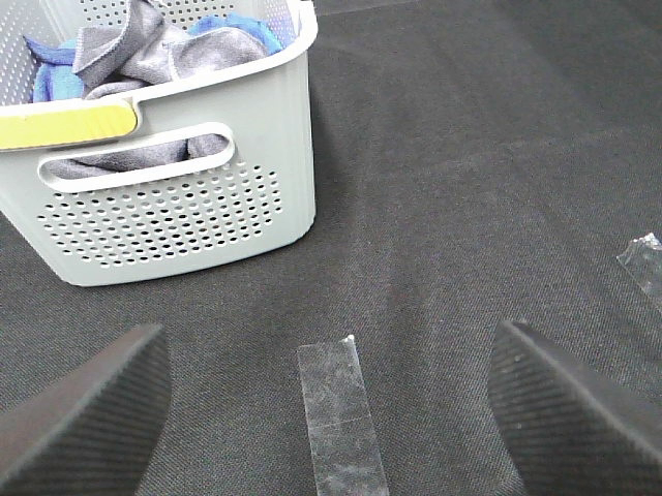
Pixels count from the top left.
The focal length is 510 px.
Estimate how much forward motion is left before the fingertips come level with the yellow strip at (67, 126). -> 19.1cm
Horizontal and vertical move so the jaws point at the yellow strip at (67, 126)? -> 14.4cm left and 2.2cm up
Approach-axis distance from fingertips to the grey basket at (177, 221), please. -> 25.8cm
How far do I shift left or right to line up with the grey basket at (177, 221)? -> 10.9cm left
